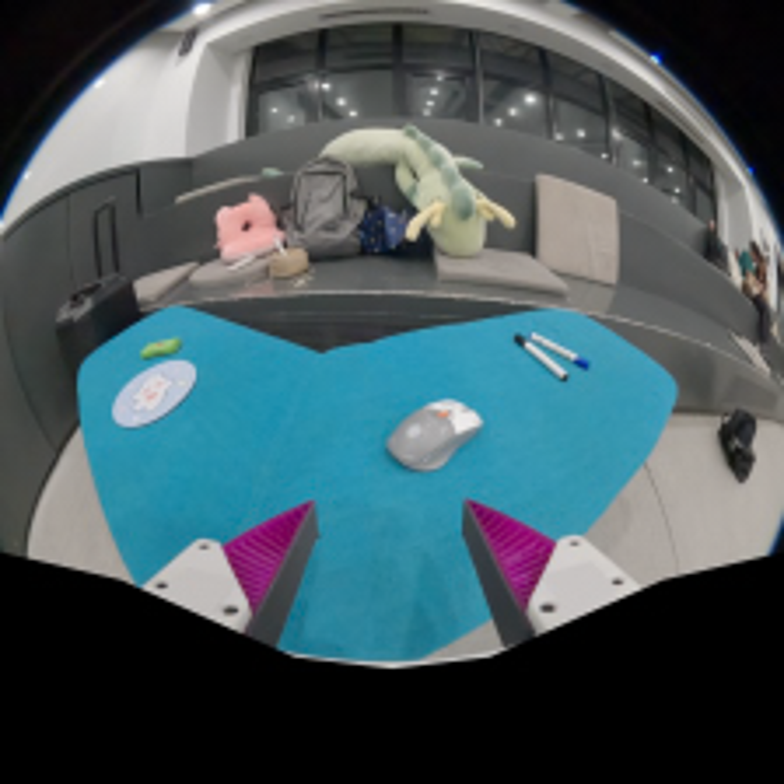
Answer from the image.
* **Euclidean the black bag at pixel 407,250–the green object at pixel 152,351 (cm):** 105.0
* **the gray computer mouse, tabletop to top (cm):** 3.6
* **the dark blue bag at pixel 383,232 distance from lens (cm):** 107.6
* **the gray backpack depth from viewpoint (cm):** 103.3
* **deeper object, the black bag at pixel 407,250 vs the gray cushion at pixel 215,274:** black bag
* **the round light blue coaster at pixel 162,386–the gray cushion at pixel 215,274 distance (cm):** 71.7
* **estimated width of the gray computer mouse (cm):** 6.1
